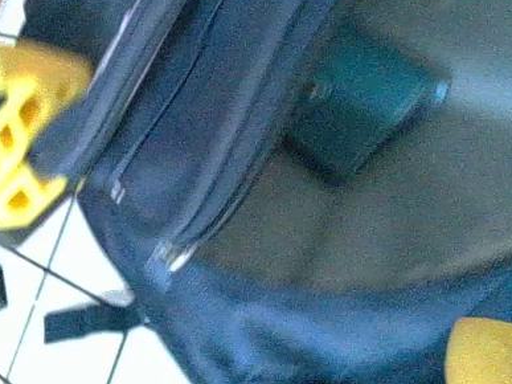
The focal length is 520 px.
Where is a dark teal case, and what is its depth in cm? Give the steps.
Pixel: (359, 99)
Opposite edges: (320, 171), (398, 51)
Span in the image = √((398 - 320)² + (171 - 51)²) = 143 px
Actual span ≈ 7.0 cm
Depth = focal length · actual span / span in the image = 520 · 7.0 / 143 = 25.5 cm
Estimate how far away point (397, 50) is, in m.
0.258
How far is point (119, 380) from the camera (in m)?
0.390
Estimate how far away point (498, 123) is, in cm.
23.9
